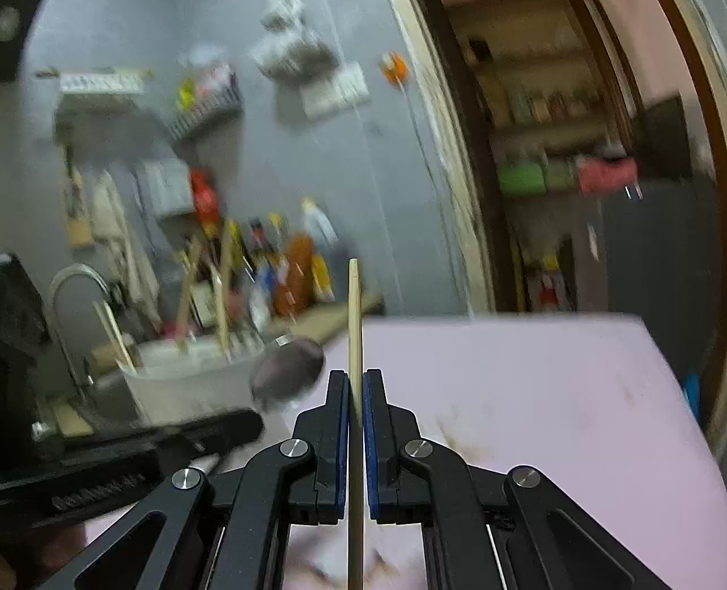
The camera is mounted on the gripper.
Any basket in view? Yes.
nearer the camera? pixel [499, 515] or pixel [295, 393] pixel [499, 515]
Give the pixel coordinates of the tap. [77, 269]
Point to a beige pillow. No beige pillow visible.
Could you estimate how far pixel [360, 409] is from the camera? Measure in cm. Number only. 11
